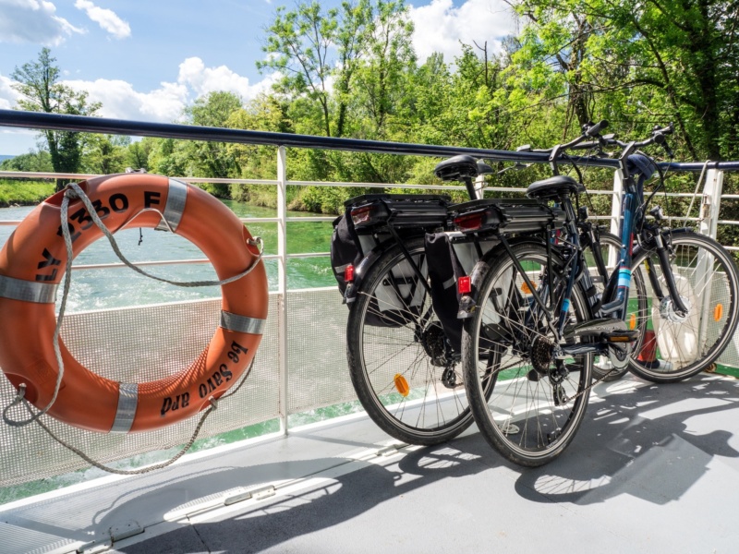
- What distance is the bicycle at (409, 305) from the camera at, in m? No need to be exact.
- 2.3 m
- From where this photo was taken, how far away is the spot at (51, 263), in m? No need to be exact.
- 1.8 m
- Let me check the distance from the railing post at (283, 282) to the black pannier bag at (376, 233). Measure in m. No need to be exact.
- 0.4 m
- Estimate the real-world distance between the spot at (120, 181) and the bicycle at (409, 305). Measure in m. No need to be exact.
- 1.0 m
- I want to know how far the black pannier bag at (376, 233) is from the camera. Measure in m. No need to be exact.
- 2.3 m
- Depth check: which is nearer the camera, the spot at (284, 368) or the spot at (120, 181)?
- The spot at (120, 181)
